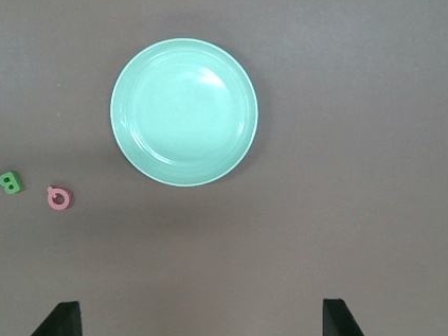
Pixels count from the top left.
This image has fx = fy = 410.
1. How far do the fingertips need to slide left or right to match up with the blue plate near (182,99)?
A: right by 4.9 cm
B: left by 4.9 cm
B: left by 4.9 cm
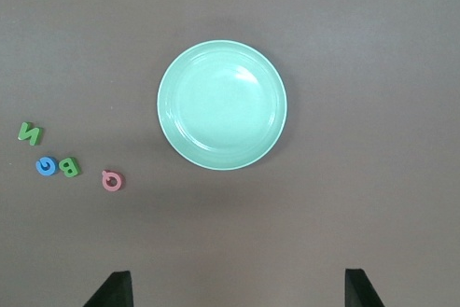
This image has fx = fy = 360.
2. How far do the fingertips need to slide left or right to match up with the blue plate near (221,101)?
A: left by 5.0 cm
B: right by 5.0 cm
A: left by 5.0 cm
